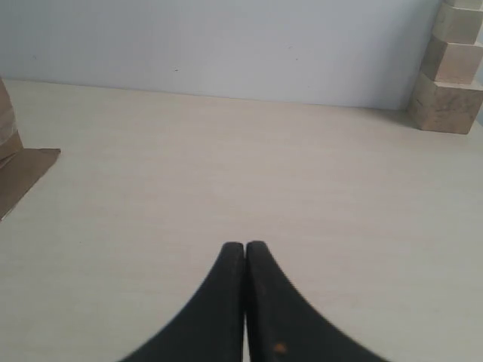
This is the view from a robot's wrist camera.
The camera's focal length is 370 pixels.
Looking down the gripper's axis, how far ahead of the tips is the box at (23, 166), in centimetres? 31.8
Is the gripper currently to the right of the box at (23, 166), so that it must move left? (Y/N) Y
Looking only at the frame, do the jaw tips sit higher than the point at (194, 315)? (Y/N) Y
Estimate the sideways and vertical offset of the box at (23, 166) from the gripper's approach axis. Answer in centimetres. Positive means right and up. (-25.5, -8.2)
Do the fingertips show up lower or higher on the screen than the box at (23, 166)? lower
